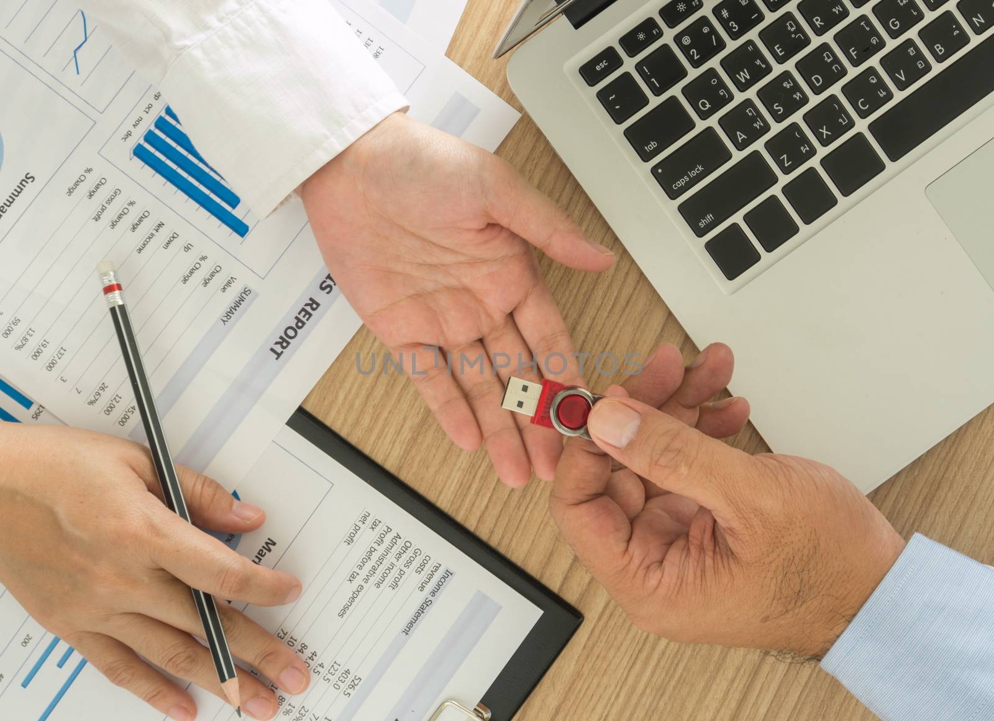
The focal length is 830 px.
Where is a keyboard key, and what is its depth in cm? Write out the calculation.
Location: (728, 194)
Edges: (687, 224), (768, 164)
Apparent size = √((768 − 687)² + (224 − 164)²) = 101 px
True size ≈ 4.5 cm
Depth = focal length × true size ÷ apparent size = 830 × 4.5 ÷ 101 = 37.0 cm
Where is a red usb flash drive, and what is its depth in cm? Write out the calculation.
Location: (551, 404)
Edges: (504, 391), (589, 415)
Apparent size = √((589 − 504)² + (415 − 391)²) = 88 px
True size ≈ 3.6 cm
Depth = focal length × true size ÷ apparent size = 830 × 3.6 ÷ 88 = 34.0 cm
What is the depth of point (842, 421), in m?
0.373
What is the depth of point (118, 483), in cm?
37.2
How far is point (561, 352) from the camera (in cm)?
39.4
